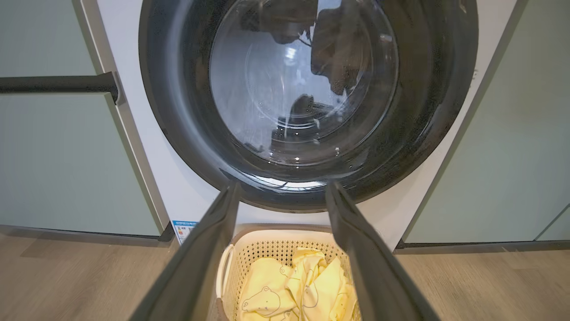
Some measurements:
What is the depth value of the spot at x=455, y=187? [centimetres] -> 45.8 centimetres
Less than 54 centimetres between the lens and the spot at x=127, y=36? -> yes
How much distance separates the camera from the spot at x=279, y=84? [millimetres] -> 362 millimetres
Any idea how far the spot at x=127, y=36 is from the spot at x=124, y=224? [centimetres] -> 45.9 centimetres
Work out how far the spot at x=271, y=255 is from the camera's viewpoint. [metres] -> 0.555 metres
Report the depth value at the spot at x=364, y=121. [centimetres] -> 37.5 centimetres
